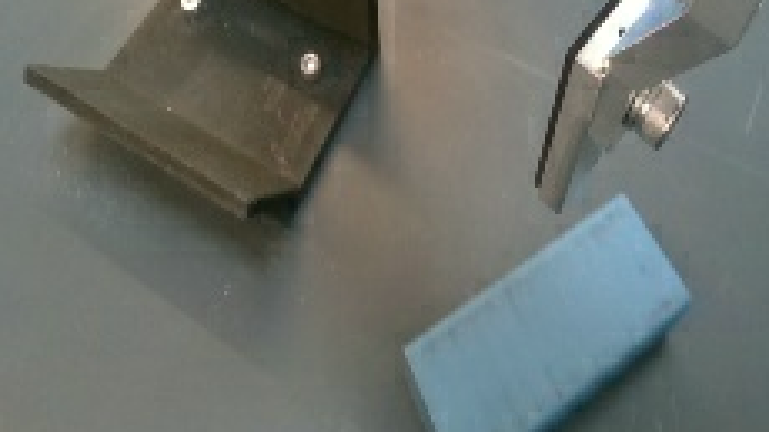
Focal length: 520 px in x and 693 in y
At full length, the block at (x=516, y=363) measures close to 0.10 m.
